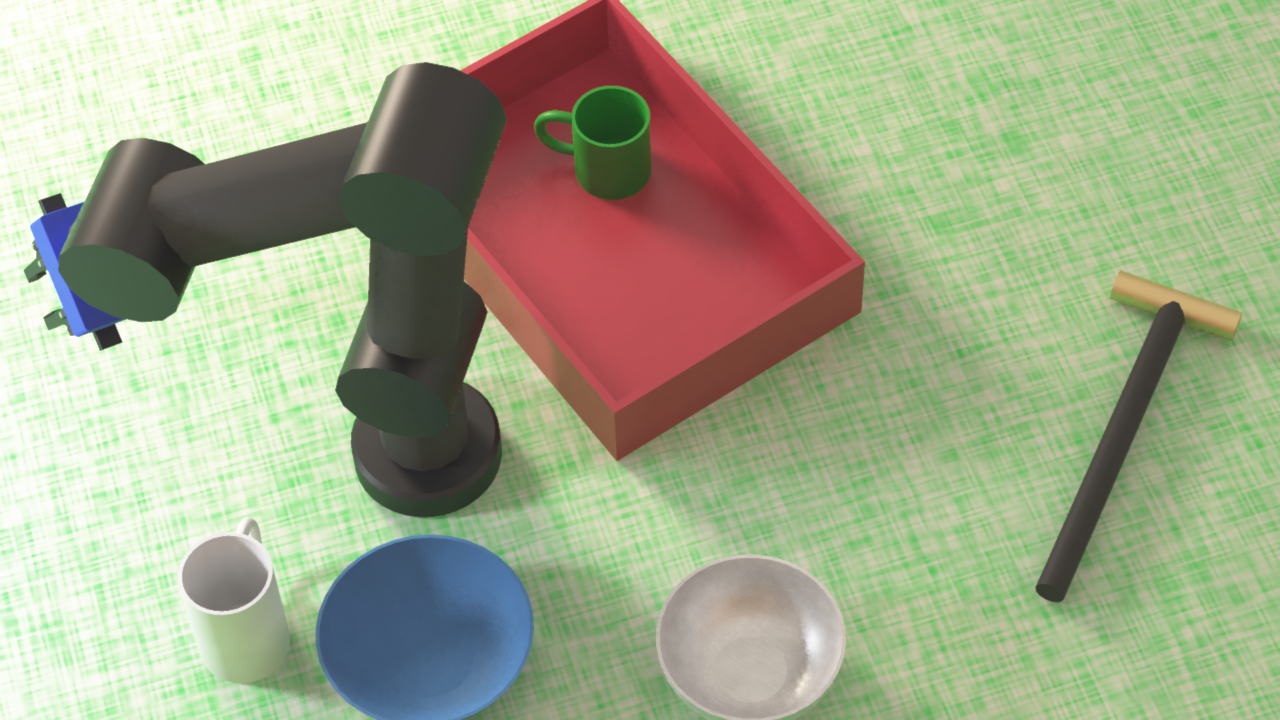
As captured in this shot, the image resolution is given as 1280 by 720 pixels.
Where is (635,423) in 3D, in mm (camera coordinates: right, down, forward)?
(-4, 53, 2406)

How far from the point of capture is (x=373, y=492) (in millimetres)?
2401

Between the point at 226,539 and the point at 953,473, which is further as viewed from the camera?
the point at 953,473

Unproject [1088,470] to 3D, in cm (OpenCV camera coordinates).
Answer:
(37.2, 9.2, 239.5)

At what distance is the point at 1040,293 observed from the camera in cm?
252.1

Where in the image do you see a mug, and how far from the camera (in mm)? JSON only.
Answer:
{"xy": [229, 586], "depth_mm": 2333}

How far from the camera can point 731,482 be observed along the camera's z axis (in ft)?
7.94

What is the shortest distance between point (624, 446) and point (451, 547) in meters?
0.18

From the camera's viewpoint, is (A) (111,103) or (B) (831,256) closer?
(B) (831,256)

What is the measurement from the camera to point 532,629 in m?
2.29

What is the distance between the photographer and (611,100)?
2.57m

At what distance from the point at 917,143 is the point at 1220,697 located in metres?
0.60

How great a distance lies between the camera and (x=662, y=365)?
248.3 centimetres

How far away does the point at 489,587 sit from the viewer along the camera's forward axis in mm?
2338

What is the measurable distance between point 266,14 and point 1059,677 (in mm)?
987

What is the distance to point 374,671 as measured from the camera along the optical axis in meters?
2.32

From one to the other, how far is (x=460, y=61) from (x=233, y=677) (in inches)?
26.18

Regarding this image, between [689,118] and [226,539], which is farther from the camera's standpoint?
[689,118]
